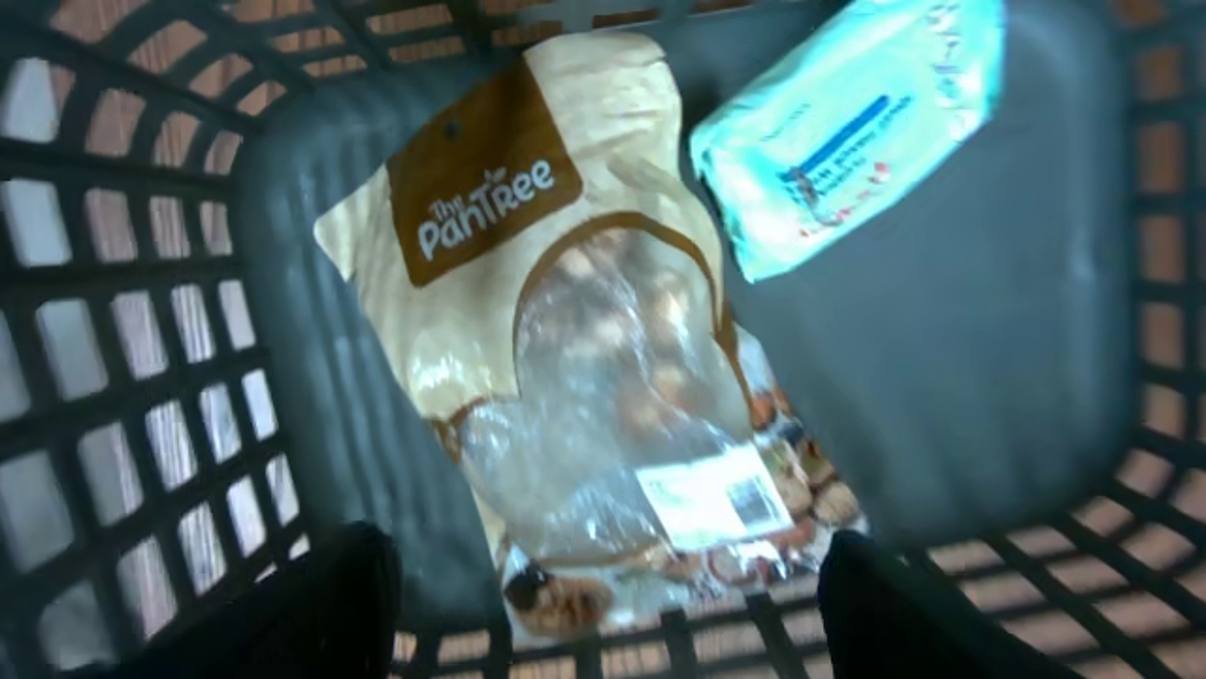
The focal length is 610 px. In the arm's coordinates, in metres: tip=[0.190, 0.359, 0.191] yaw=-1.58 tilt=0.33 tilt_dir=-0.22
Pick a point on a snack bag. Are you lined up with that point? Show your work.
Snack bag: pixel (564, 321)
Spot straight below the gripper: (579, 394)
Offset right in the image: about -0.004 m
Offset up in the image: about 0.026 m
Image right, in the arm's axes = (cos(yaw), sin(yaw)) = (cos(-1.58), sin(-1.58)) = (-0.009, -1.000)
Image up, in the arm's axes = (-sin(yaw), cos(yaw)) = (1.000, -0.009)
Move = offset right * image right + offset up * image up = -0.004 * (-0.009, -1.000) + 0.026 * (1.000, -0.009) = (0.026, 0.004) m
New position = tip + move = (0.190, 0.359) + (0.026, 0.004) = (0.216, 0.363) m
Length of the move = sqrt(0.026^2 + 0.004^2) = 0.026 m
Lined up (within 0.02 m)? 0.026 >= 0.02, so no
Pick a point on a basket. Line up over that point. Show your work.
Basket: pixel (112, 283)
Spot straight below the gripper: (579, 394)
Offset right in the image: about -0.134 m
Offset up in the image: about 0.039 m
Image right, in the arm's axes = (cos(yaw), sin(yaw)) = (cos(-1.58), sin(-1.58)) = (-0.009, -1.000)
Image up, in the arm's axes = (-sin(yaw), cos(yaw)) = (1.000, -0.009)
Move = offset right * image right + offset up * image up = -0.134 * (-0.009, -1.000) + 0.039 * (1.000, -0.009) = (0.040, 0.134) m
New position = tip + move = (0.190, 0.359) + (0.040, 0.134) = (0.230, 0.493) m
Length of the move = sqrt(0.040^2 + 0.134^2) = 0.140 m
Lined up before moving (within 0.02 m)? 0.140 >= 0.02, so no
